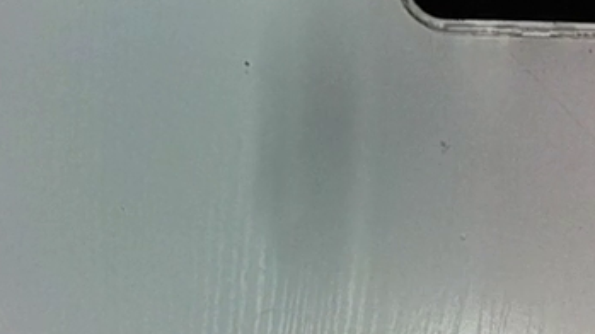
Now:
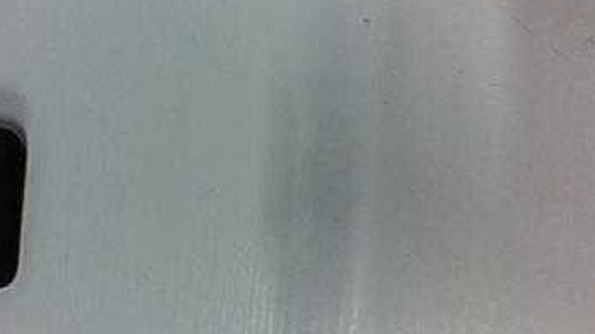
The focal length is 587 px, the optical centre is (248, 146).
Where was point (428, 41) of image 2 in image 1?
[511, 176]
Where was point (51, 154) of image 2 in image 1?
[82, 248]
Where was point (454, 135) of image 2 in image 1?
[531, 280]
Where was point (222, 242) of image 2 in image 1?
out of view
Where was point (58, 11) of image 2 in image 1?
[77, 87]
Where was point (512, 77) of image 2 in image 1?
out of view
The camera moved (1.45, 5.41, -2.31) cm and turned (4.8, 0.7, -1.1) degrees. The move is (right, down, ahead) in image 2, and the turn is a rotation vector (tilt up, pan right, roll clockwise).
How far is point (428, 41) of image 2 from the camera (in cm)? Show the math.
Same point in image 1: (511, 176)
Lens distortion: too large to triangulate
Depth: about 17.2 cm
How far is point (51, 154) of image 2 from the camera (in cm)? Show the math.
Same point in image 1: (82, 248)
Lens distortion: too large to triangulate
Depth: about 24.2 cm
